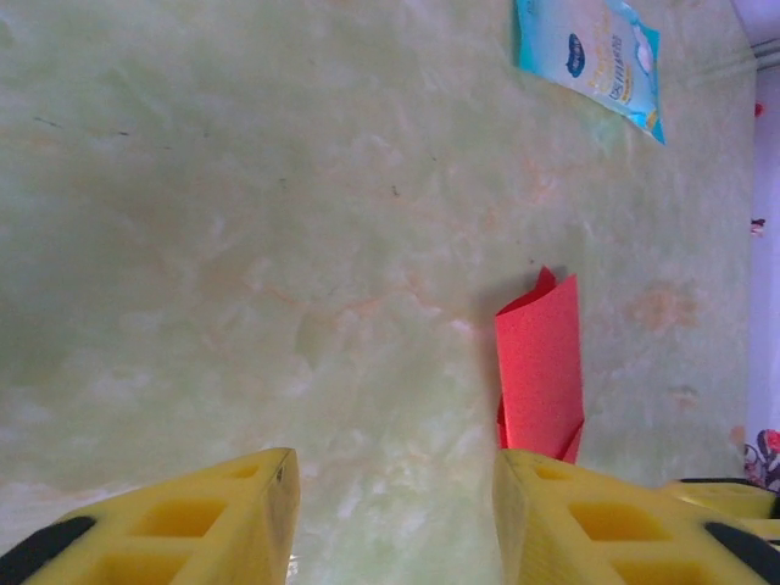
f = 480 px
Measured along the approach axis, the fingertips are short of the pale blue packet at (591, 55) by 26 cm.
The distance from the fingertips to the paper at (540, 366) is 19 cm.
The horizontal and vertical correction to target the pale blue packet at (591, 55) is 12 cm to the right and 6 cm up.
